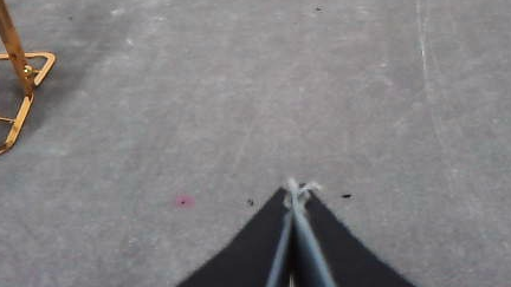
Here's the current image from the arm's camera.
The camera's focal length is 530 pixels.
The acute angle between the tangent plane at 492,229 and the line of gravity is 90°.
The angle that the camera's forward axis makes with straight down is 51°.
